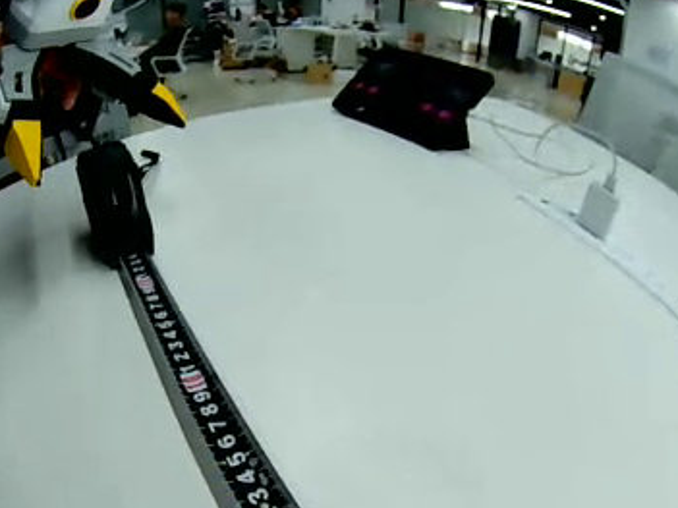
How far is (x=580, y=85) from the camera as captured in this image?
4.409 meters

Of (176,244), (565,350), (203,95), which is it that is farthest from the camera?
(203,95)

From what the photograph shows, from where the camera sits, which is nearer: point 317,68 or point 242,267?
point 242,267

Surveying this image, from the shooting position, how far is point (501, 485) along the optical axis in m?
0.157

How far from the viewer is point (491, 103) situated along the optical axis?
0.875m

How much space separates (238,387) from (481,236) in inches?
9.45

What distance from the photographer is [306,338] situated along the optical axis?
22.5 cm

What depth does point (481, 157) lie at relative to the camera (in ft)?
1.697

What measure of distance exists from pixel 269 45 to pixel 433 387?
478.5cm

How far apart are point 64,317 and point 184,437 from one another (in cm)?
13.8

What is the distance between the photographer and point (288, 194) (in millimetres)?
371

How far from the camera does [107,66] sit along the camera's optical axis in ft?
0.926

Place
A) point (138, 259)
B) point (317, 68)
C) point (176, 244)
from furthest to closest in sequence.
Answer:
point (317, 68) → point (176, 244) → point (138, 259)

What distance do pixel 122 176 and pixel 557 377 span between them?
31.7 cm

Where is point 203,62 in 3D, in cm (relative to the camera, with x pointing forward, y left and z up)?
(462.3, 158.0, 252.3)

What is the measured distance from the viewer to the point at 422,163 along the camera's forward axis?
0.466 metres

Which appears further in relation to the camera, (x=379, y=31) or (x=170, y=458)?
(x=379, y=31)

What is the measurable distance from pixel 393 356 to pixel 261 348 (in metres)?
0.072

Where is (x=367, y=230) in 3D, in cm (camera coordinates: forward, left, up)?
(32.5, -2.3, 1.9)

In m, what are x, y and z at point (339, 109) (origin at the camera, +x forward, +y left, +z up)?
(0.637, -0.005, 0.237)

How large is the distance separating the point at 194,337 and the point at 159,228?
0.145 metres

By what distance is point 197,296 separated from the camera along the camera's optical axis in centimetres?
24.9

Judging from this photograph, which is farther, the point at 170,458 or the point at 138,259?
the point at 138,259
